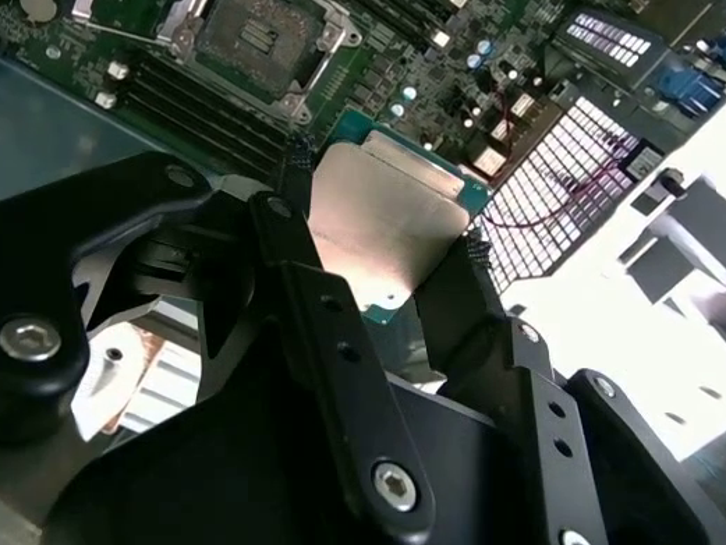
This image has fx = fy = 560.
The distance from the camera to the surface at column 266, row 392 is 3 inches.
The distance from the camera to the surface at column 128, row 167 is 4 inches.
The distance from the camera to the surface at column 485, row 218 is 13 inches.
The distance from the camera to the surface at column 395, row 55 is 13 inches.
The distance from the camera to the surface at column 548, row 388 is 4 inches.
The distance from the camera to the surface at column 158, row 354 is 18 inches.
